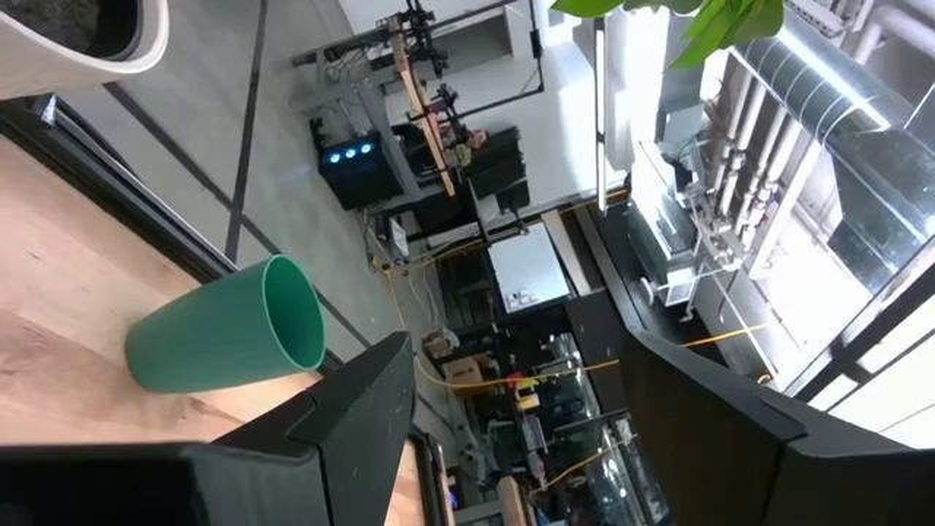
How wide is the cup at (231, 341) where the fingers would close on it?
0.068 meters

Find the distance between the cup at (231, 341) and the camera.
0.280 meters

